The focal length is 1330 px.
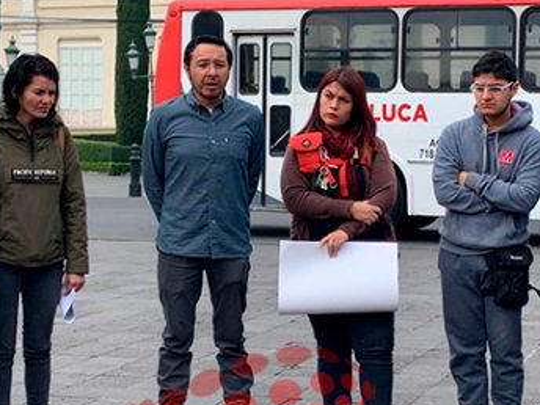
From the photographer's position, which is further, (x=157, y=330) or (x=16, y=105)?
(x=157, y=330)

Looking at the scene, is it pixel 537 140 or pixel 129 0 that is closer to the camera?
pixel 537 140

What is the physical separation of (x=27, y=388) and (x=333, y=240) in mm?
1520

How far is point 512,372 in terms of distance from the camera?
579cm

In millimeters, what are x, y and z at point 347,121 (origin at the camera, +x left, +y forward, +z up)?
(-341, 5844, 355)

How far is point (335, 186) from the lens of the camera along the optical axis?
5.80 meters

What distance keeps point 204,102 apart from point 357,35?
11467mm

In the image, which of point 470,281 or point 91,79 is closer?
point 470,281

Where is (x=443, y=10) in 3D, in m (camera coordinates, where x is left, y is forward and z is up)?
(-2.19, 16.72, 2.43)

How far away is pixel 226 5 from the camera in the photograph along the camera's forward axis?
57.2 feet

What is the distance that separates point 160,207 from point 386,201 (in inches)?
39.7

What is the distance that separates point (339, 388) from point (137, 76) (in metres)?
31.5

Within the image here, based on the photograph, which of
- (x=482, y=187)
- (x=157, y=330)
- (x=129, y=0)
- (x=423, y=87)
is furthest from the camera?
(x=129, y=0)

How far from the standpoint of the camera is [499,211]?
5.79m

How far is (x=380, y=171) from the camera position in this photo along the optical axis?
585cm

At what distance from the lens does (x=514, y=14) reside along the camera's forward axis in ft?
53.8

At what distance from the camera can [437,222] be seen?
19357 millimetres

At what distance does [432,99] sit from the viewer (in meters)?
16.7

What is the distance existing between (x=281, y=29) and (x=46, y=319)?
1179cm

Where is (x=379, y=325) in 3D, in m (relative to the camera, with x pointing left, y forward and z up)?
(-0.48, 5.82, -0.54)

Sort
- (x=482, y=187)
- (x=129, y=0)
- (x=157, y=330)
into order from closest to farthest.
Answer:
1. (x=482, y=187)
2. (x=157, y=330)
3. (x=129, y=0)

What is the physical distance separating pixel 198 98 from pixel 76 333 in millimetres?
3969

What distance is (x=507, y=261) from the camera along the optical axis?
5724 mm
